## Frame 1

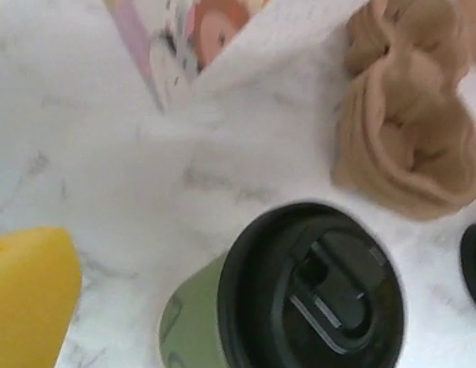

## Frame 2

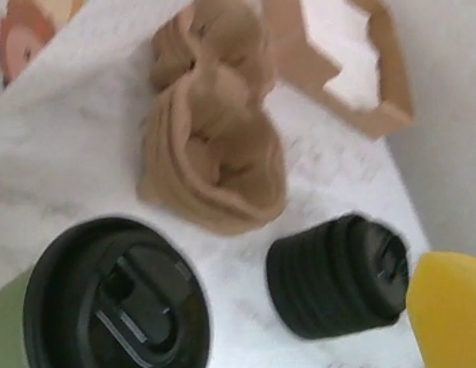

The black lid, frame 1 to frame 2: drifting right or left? Left.
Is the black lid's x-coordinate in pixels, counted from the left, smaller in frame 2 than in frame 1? Yes.
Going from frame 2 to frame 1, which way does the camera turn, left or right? Left.
